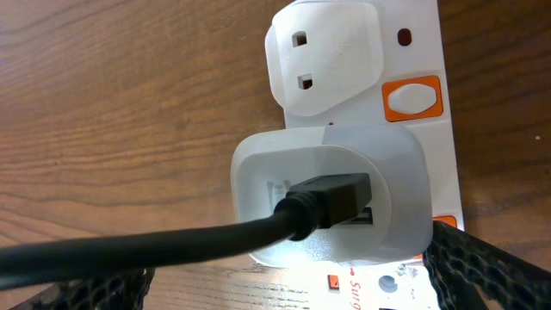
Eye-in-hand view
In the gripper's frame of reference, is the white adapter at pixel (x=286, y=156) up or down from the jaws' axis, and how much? 33 mm up
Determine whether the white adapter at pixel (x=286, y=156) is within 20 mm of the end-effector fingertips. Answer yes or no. no
